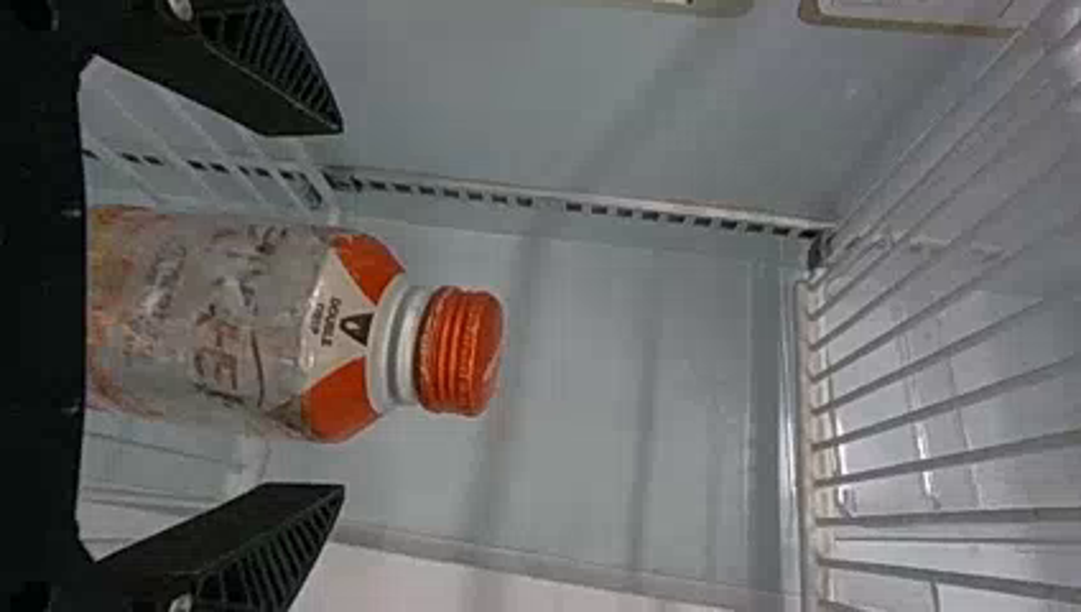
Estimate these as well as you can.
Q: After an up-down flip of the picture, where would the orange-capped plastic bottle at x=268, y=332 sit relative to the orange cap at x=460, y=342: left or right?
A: Left
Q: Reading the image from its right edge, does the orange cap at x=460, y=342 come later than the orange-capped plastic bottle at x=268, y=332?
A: No
